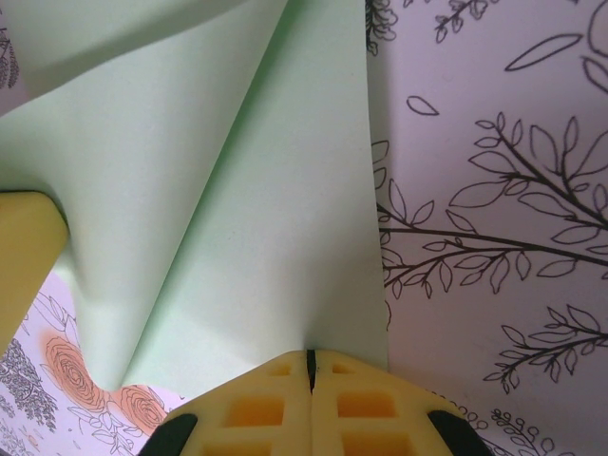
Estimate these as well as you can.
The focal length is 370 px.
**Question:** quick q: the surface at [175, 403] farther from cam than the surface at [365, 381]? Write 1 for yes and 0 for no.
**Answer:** 1

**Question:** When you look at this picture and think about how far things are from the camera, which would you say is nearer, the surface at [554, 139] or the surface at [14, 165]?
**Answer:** the surface at [554, 139]

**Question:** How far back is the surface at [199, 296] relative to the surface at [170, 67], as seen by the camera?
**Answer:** 1.3 inches

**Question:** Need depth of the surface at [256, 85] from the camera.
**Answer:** 2.8 inches

